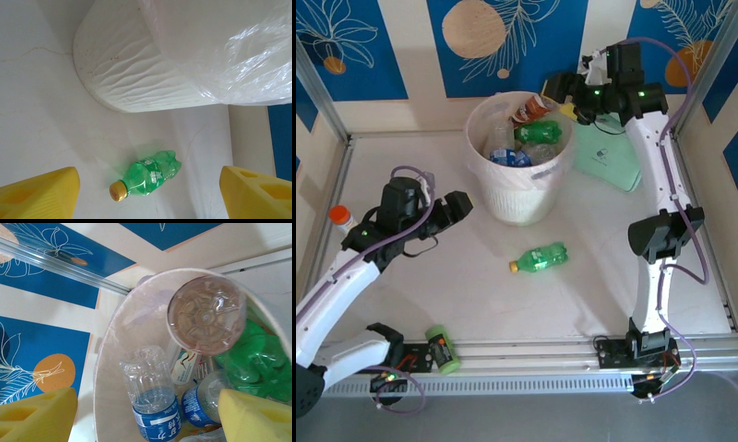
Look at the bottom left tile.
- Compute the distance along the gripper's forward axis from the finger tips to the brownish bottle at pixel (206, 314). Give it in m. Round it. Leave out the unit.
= 0.05
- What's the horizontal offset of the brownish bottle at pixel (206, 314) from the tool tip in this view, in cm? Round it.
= right by 4
